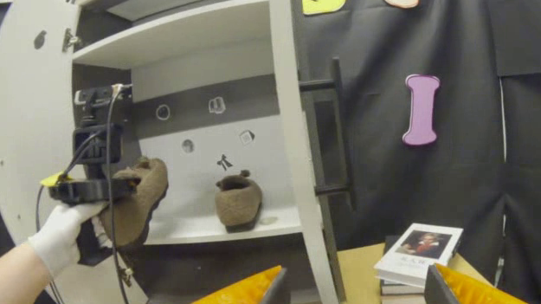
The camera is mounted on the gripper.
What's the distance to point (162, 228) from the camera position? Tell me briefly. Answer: Approximately 55.9 centimeters.
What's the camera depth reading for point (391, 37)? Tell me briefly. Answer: 89.8 centimeters, roughly.
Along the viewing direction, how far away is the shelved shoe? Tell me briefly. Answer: Maybe 47.3 centimeters.
